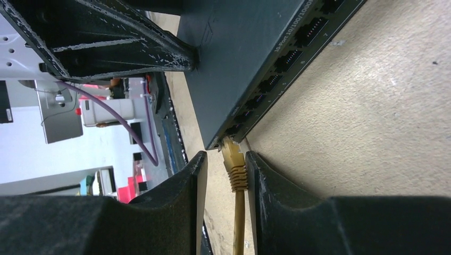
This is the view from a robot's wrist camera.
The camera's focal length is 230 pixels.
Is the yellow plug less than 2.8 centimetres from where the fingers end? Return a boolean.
True
